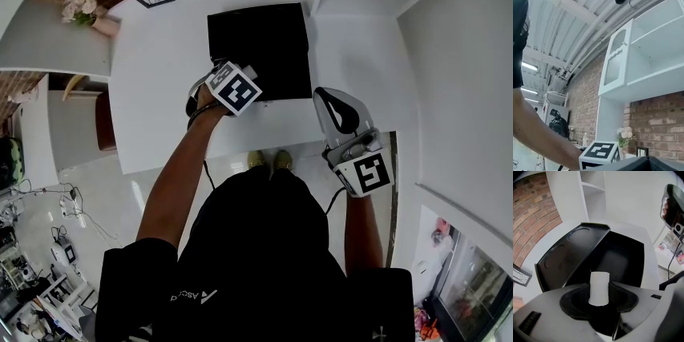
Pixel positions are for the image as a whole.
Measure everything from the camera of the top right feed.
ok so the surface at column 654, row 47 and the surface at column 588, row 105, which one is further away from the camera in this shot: the surface at column 588, row 105
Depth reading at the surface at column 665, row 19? around 68.9 cm
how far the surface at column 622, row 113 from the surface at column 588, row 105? around 106.3 cm
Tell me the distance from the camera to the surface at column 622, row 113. around 87.3 cm
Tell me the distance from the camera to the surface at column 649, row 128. around 65.4 cm
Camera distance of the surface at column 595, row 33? around 209.3 cm
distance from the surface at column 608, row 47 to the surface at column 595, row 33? around 128.1 cm
